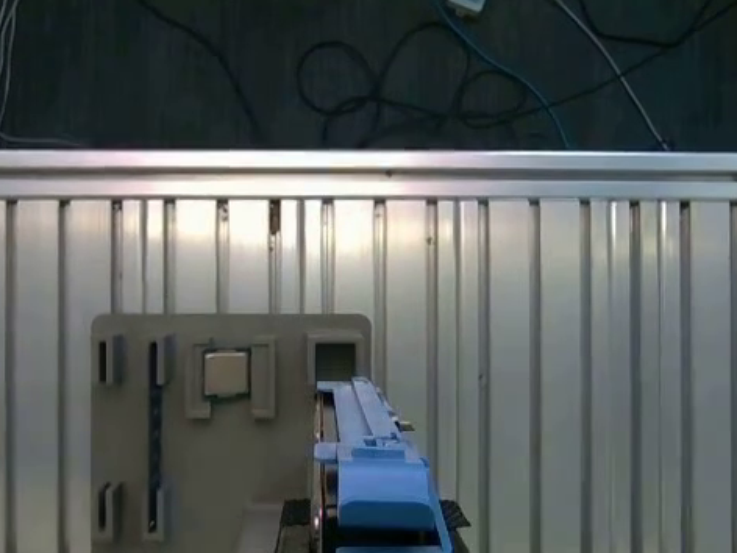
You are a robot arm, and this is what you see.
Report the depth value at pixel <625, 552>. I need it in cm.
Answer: Looks like 48.5 centimeters.
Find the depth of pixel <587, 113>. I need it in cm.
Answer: Pixel <587, 113> sits about 137.5 centimeters away.
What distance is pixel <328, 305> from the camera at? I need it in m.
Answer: 0.470 meters from the camera.
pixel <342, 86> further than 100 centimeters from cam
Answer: yep
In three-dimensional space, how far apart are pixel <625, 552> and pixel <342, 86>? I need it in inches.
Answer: approx 42.1 inches
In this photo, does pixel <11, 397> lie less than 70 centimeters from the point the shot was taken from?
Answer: yep
